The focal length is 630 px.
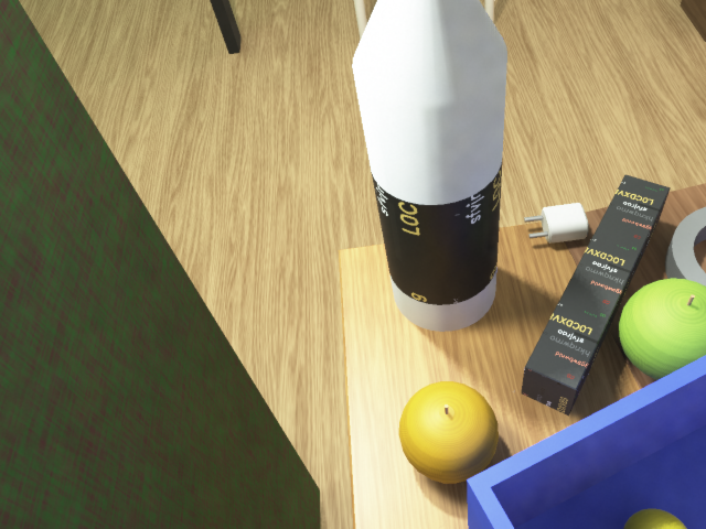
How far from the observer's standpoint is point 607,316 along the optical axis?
45.1 centimetres

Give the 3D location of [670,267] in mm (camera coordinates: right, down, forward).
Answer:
(258, 2, 506)

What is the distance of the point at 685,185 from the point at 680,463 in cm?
119.0

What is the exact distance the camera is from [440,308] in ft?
1.60

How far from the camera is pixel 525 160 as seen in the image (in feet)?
5.10

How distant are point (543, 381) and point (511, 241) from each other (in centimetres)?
15.9

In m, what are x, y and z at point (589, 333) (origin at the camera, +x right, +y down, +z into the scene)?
(0.169, 0.049, 0.446)

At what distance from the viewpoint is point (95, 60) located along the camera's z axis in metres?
2.12

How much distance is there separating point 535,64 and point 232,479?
150.3 centimetres

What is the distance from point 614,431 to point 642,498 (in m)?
0.10

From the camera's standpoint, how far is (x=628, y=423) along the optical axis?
0.34m

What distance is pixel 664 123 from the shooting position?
1.56 metres

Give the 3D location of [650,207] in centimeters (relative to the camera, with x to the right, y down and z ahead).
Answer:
(24.1, -4.6, 50.4)

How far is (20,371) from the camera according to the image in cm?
34.6

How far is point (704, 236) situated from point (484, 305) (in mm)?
199

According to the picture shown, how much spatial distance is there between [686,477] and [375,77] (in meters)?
0.33

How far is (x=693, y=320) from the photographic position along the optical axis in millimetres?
413

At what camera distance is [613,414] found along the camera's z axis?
33.3 centimetres
